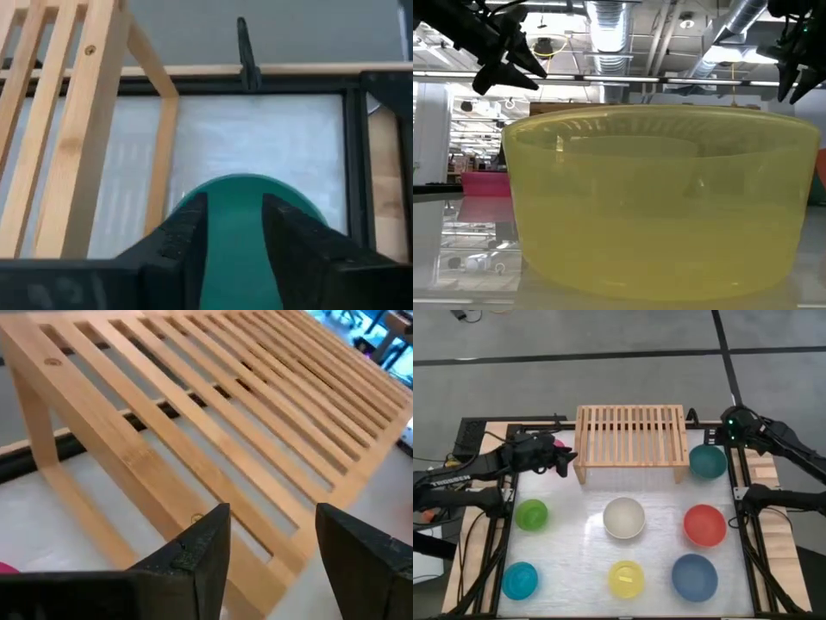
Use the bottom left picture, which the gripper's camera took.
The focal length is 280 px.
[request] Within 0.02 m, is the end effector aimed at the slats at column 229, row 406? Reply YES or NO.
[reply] NO.
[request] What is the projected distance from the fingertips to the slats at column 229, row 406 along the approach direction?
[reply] 12.1 cm.
